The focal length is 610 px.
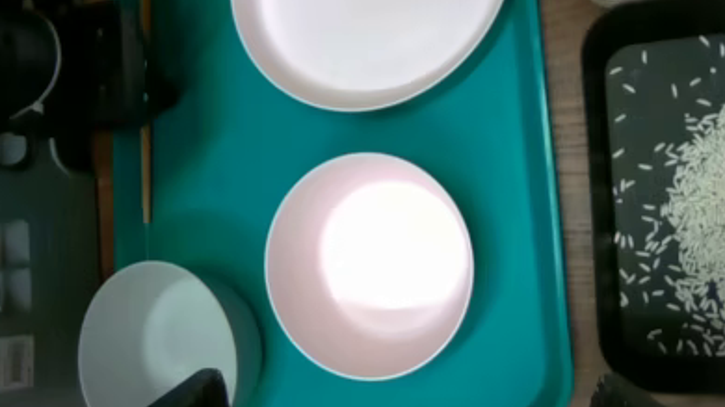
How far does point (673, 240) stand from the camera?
11.94 inches

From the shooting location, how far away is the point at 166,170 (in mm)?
438

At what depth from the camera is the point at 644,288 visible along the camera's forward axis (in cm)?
30.9

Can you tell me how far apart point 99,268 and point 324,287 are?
0.649 ft

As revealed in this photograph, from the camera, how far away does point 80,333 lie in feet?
1.304

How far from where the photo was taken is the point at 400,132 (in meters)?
0.368

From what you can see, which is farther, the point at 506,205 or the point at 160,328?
the point at 160,328

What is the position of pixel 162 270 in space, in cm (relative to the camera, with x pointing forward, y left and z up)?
(39.6, 12.6, -4.2)

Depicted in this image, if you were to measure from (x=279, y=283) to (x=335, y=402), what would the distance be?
88mm

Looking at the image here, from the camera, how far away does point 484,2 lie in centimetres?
34.1

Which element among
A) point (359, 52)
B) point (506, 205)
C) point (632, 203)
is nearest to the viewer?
point (632, 203)

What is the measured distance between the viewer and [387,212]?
0.353 m

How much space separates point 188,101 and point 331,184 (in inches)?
5.91

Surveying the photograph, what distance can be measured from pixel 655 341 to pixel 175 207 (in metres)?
0.318

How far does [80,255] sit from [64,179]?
0.183 feet

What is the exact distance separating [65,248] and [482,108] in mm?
304

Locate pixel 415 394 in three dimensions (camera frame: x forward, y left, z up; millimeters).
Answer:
(358, -32, -113)

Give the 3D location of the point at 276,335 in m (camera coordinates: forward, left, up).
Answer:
(0.397, 0.055, -0.085)

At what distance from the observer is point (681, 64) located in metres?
0.305

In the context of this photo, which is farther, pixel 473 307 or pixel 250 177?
pixel 250 177

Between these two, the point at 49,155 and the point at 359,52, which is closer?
the point at 359,52

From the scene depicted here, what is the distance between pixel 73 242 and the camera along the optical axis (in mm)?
445

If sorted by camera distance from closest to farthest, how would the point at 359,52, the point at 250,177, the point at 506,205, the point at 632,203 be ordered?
1. the point at 632,203
2. the point at 506,205
3. the point at 359,52
4. the point at 250,177
